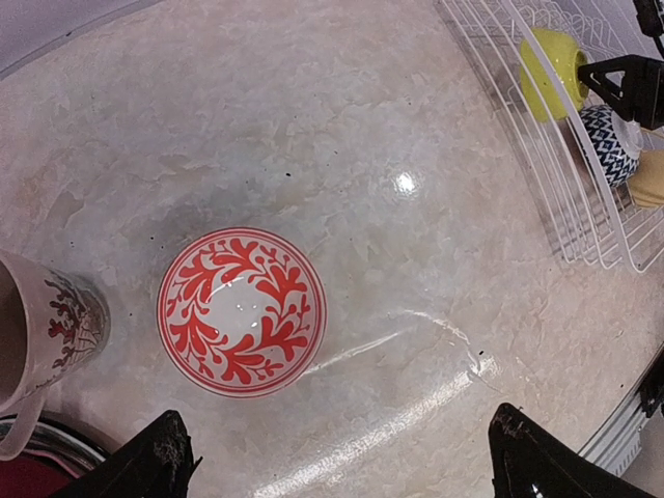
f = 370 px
Input: If the gripper visits the beige mug at <54, 316> and then comes home, is the outward part of the trip rightward as seen from the wrist camera?
A. yes
B. no
Output: B
Input: Left or right: which direction should I push the beige mug at <54, 316> to widen its gap from the photo's centre line?
A. left
B. right
Output: A
